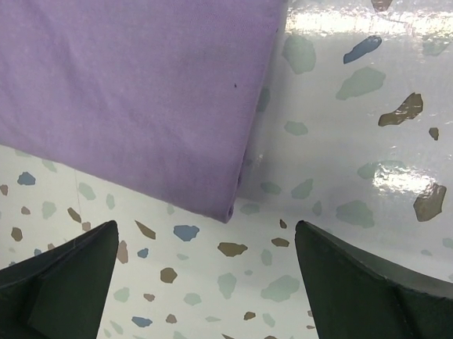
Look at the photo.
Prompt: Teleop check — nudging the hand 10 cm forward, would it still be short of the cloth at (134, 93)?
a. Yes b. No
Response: b. No

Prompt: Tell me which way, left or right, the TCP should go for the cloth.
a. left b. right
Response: a. left

